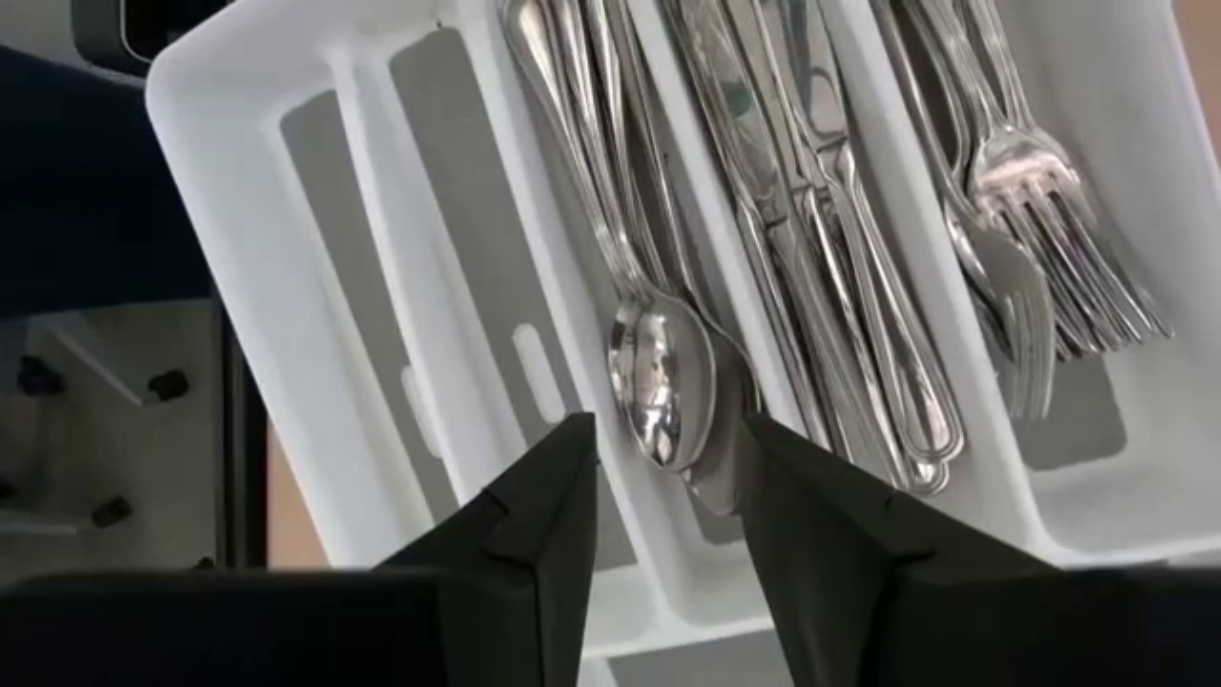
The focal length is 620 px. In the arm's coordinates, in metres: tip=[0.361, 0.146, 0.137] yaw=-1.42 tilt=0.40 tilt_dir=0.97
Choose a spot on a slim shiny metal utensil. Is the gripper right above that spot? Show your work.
Slim shiny metal utensil: pixel (659, 353)
Where the gripper would land: (734, 374)
Error right in the image ≈ -0.024 m
Error up in the image ≈ 0.007 m
Image right, in the arm's axes = (cos(yaw), sin(yaw)) = (cos(-1.42), sin(-1.42)) = (0.150, -0.989)
Image up, in the arm's axes = (-sin(yaw), cos(yaw)) = (0.989, 0.150)
Move = error right × image right + error up × image up = -0.024 × (0.150, -0.989) + 0.007 × (0.989, 0.150) = (0.003, 0.025) m
Target = tip + move = (0.361, 0.146) + (0.003, 0.025) = (0.364, 0.171) m
Length of the move = √(0.003² + 0.025²) = 0.025 m
Lined up (within 0.02 m)? 0.025 ≥ 0.02, so no
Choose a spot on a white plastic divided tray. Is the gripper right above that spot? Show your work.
White plastic divided tray: pixel (357, 153)
Where the gripper would land: (734, 374)
Error right in the image ≈ -0.147 m
Error up in the image ≈ 0.081 m
Image right, in the arm's axes = (cos(yaw), sin(yaw)) = (cos(-1.42), sin(-1.42)) = (0.150, -0.989)
Image up, in the arm's axes = (-sin(yaw), cos(yaw)) = (0.989, 0.150)
Move = error right × image right + error up × image up = -0.147 × (0.150, -0.989) + 0.081 × (0.989, 0.150) = (0.058, 0.158) m
Target = tip + move = (0.361, 0.146) + (0.058, 0.158) = (0.419, 0.304) m
Length of the move = √(0.058² + 0.158²) = 0.168 m
Lined up (within 0.02 m)? 0.168 ≥ 0.02, so no
